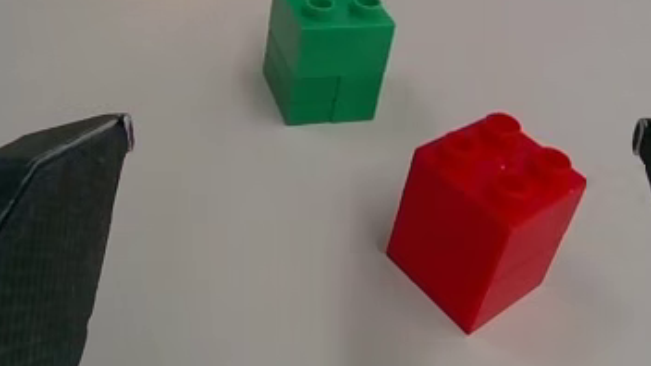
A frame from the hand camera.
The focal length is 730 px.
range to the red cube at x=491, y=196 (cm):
16.8
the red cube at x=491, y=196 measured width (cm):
4.8
